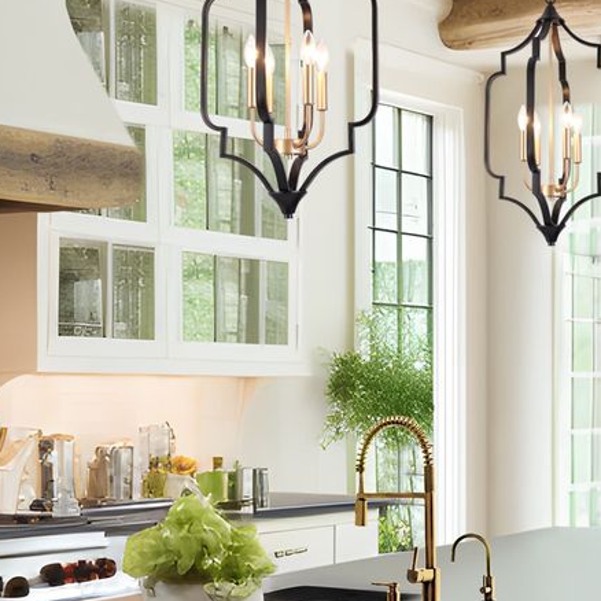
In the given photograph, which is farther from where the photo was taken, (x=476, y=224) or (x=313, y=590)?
(x=476, y=224)

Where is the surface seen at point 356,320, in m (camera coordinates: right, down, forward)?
(0.23, 0.08, 6.60)

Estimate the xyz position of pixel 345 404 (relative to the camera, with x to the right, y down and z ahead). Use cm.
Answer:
(18, 41, 631)

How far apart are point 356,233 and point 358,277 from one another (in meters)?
0.18

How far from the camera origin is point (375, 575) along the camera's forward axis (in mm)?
3585

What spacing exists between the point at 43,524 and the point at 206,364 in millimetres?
1081

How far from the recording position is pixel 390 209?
7.28 meters

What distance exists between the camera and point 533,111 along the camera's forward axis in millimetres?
3726

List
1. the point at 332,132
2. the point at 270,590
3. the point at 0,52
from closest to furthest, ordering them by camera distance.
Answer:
the point at 270,590 → the point at 0,52 → the point at 332,132

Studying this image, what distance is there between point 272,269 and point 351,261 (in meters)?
0.92

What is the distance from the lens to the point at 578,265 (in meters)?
8.06

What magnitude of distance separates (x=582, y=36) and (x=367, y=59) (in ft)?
3.42

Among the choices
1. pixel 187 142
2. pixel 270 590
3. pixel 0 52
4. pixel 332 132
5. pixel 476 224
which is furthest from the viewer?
pixel 476 224

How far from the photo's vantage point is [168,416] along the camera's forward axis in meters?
5.70

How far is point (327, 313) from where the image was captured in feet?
21.2

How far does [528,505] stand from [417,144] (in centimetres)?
183

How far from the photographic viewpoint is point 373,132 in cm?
704

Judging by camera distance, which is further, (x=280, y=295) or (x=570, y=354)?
(x=570, y=354)

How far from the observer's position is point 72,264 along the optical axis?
4.89 metres

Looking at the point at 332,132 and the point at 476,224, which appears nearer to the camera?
the point at 332,132

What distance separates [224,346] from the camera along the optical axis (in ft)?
18.0

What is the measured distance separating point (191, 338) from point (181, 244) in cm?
32

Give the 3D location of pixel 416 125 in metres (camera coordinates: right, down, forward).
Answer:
(0.55, -0.82, 7.52)
